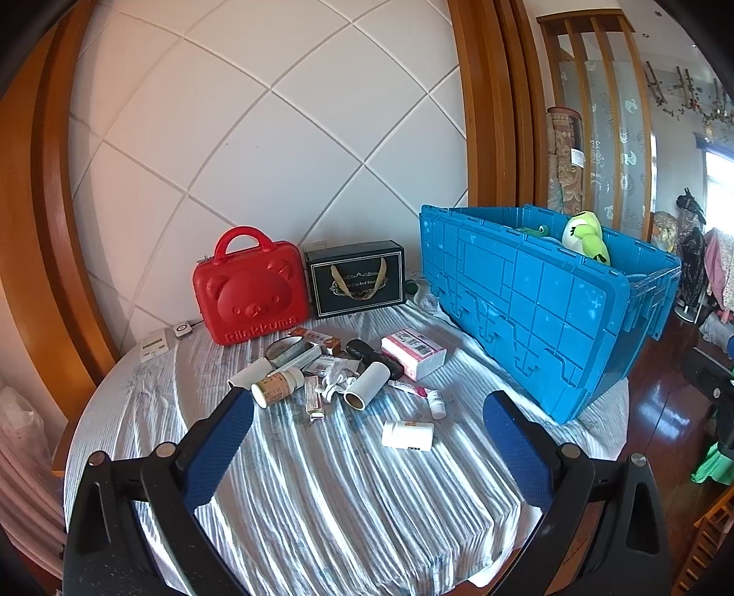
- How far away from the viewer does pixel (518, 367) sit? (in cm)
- That's 44.4 centimeters.
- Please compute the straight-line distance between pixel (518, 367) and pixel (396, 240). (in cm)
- Close to 72.4 centimeters.
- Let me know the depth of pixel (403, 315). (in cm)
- 79.9 centimeters.
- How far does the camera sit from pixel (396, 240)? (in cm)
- Roughly 104.8 centimeters.
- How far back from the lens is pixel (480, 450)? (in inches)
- About 15.3 inches.
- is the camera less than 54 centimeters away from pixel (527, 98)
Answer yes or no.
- no
